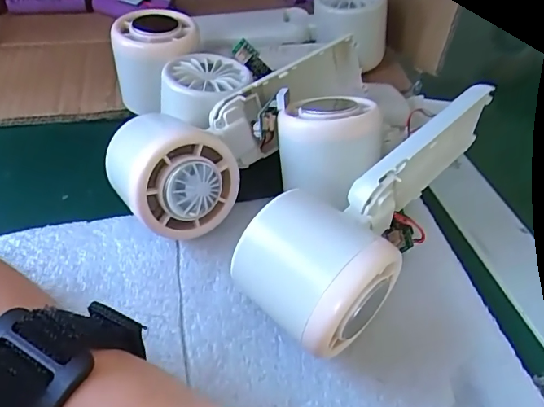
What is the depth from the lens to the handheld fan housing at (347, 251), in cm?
23.6
